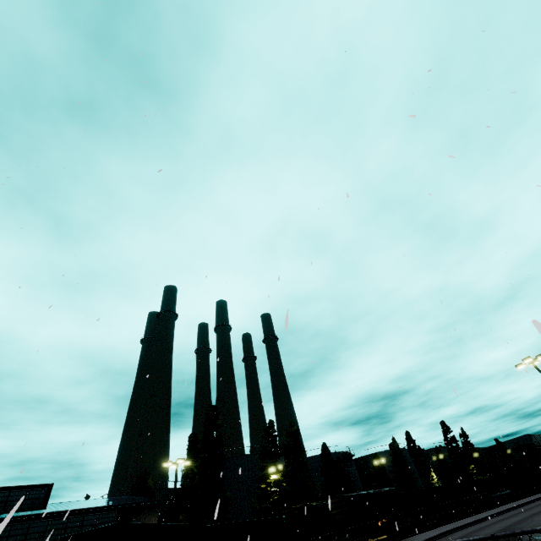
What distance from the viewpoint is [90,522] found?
80.6 feet

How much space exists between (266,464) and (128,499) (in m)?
17.4

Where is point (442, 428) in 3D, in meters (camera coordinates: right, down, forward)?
(50.08, 45.90, 78.75)

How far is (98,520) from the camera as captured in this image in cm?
2497

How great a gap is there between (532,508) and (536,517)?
15.1 meters

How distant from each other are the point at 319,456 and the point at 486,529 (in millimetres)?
34133

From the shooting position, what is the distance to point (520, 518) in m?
27.6

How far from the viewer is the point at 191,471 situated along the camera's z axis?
3347 centimetres

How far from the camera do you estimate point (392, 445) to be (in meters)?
61.3

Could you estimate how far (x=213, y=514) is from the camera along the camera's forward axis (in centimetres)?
3484

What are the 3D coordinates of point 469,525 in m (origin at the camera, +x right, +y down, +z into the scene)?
(23.64, 30.27, 32.12)

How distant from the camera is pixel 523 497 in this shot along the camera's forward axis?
57.9 meters

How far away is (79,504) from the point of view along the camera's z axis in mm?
28719

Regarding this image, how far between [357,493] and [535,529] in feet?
135

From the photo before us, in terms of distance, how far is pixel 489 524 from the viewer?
29.2 metres

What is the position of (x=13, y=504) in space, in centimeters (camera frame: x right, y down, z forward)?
(-2345, 2129, 2464)

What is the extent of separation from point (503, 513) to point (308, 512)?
27892 mm
